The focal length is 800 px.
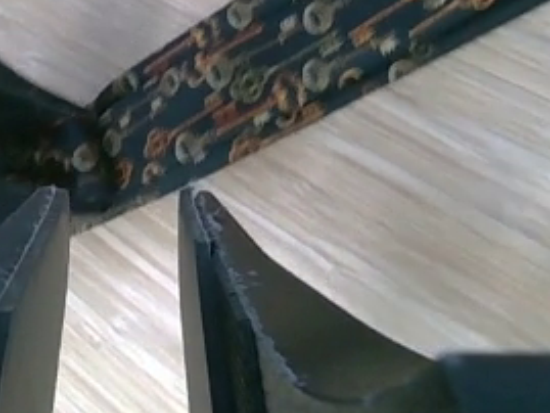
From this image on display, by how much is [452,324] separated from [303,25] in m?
0.10

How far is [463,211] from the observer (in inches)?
9.18

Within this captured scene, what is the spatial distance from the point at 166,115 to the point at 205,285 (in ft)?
0.54

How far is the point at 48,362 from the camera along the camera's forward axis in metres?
0.11

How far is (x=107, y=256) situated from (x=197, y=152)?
2.10 inches

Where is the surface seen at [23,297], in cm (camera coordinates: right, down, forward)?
(-2.9, 1.1, 9.1)

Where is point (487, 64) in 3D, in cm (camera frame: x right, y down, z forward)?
(5.8, -4.0, 23.1)

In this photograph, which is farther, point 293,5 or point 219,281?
point 293,5

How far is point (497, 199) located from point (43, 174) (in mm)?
142

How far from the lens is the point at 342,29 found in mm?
241

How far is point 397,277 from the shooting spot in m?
0.24

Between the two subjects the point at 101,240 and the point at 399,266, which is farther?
the point at 101,240

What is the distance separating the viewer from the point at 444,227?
23.5cm

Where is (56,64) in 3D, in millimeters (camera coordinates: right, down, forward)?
(-82, -53, 290)

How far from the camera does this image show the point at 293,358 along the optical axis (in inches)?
3.07

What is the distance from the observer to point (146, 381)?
272 mm

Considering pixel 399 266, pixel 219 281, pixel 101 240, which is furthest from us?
pixel 101 240

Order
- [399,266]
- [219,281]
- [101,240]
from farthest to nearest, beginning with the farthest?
[101,240] > [399,266] > [219,281]

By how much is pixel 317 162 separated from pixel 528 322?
0.234 ft

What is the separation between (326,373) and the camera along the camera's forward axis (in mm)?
74

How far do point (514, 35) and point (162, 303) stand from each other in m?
0.14

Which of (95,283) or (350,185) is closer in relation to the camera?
(350,185)

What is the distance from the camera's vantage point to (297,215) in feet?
0.83
